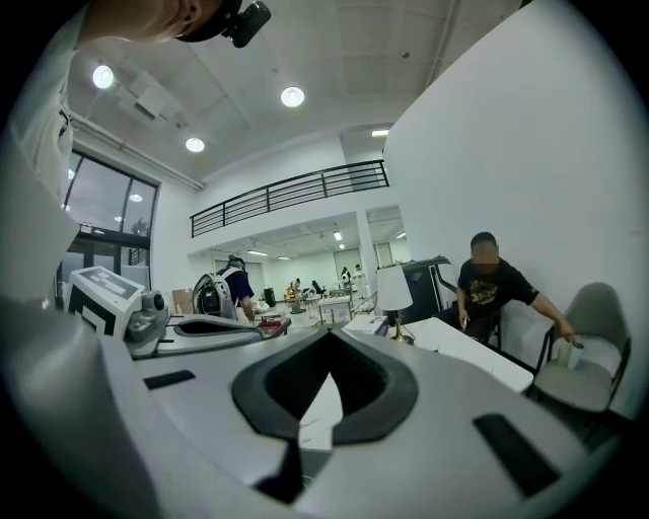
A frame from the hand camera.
### what is distance of pixel (279, 264) to the camera
Give it in m. Roughly is fine. Number only.
6.9

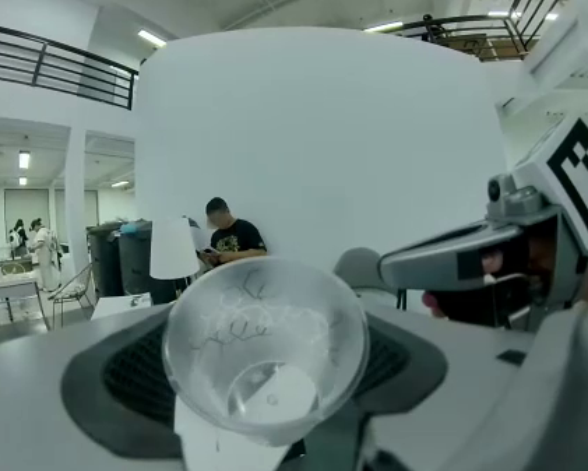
### what is distance of pixel (240, 25) to the camera
Give it in m. Roughly is fine. Number only.
3.8

